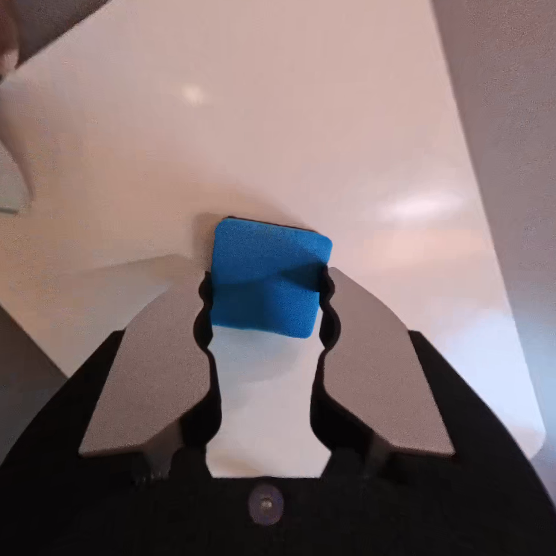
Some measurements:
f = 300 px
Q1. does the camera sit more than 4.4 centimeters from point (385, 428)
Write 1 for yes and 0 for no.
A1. 1

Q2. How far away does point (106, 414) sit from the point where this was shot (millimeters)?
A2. 65 millimeters

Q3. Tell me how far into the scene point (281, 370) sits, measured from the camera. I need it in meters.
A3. 0.172 meters

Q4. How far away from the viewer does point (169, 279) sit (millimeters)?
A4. 151 millimeters

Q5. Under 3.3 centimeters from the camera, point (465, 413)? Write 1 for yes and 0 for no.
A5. 0

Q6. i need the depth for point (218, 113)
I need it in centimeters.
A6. 13.3 centimeters

